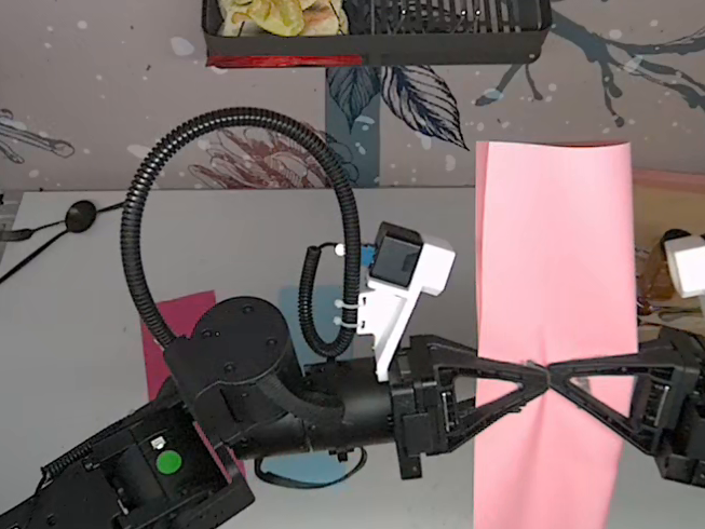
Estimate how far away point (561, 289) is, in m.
0.489
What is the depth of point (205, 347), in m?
0.443
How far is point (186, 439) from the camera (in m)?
0.495
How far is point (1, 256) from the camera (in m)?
1.167
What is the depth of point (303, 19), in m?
0.886
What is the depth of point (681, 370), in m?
0.475
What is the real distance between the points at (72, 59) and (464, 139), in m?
0.595
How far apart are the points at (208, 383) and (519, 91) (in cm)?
87.8
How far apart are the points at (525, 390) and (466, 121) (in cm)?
77.0
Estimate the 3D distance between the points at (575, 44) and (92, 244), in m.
0.764
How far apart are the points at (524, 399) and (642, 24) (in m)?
0.788
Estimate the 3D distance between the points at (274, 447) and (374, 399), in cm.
7.1
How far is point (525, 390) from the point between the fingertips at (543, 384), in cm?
1.3
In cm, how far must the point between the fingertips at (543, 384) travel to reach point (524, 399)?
1.6
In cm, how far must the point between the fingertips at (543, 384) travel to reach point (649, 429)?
6.8
